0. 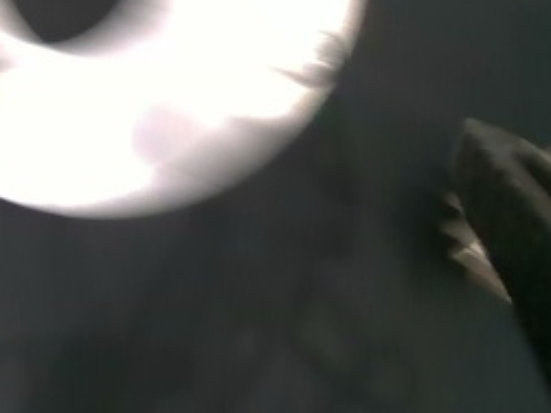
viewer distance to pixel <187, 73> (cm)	18.7
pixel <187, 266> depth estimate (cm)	21.0
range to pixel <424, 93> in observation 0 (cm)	20.8
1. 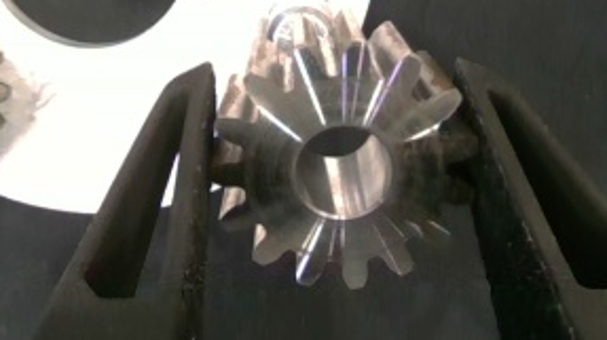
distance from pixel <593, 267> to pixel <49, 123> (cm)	13.1
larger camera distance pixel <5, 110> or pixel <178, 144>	pixel <5, 110>
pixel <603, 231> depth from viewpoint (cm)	8.7
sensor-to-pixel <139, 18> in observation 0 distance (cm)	18.6
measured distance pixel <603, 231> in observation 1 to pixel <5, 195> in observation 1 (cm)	14.4
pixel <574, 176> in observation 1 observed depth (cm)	9.3
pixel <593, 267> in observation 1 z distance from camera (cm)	8.8
